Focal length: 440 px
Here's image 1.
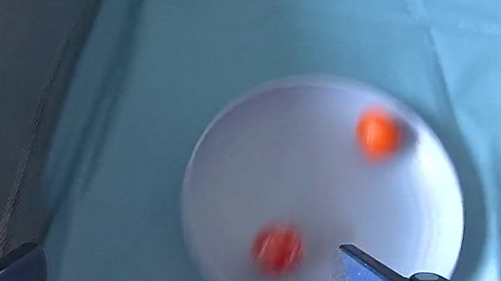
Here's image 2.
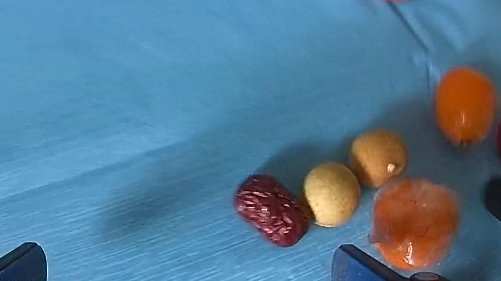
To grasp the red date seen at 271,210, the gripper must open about 2.0cm.
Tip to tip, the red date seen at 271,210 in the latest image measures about 3.2cm.
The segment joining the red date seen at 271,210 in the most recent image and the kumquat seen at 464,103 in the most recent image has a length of 11.3cm.
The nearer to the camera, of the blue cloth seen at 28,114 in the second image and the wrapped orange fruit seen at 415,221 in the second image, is the wrapped orange fruit.
